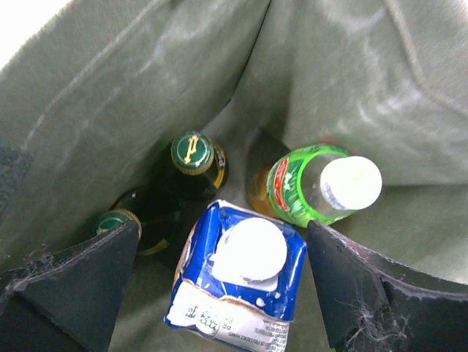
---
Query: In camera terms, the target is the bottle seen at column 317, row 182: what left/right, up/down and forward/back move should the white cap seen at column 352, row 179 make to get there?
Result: left 1.4 cm; down 0.2 cm; forward 1.7 cm
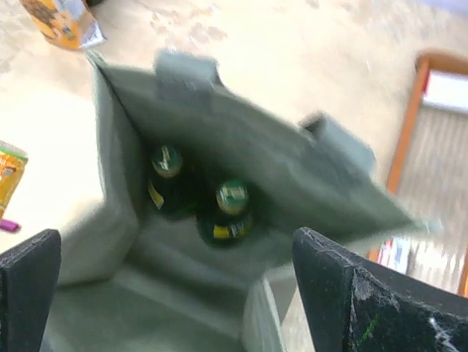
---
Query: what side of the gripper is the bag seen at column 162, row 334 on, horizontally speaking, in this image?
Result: left
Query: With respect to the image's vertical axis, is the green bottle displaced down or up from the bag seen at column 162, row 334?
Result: up
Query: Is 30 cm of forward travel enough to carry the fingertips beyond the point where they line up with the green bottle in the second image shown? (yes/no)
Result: yes
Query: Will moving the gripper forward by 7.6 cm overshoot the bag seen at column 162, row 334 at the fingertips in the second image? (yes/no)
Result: yes
